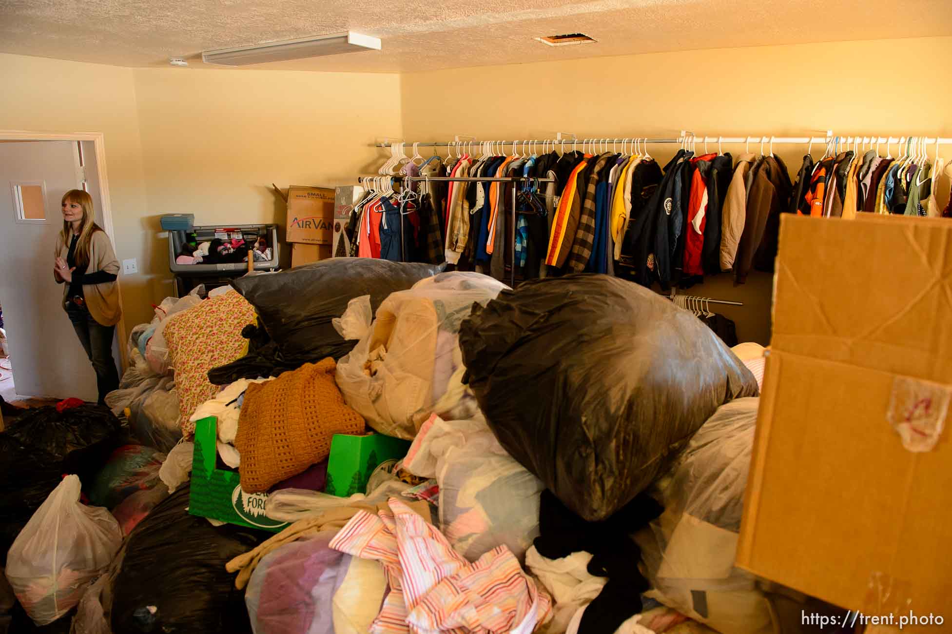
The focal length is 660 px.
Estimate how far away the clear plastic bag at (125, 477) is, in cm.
259.6
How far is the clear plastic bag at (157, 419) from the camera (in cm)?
278.1
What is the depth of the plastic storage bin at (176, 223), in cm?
468.4
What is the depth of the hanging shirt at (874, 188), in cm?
318.4
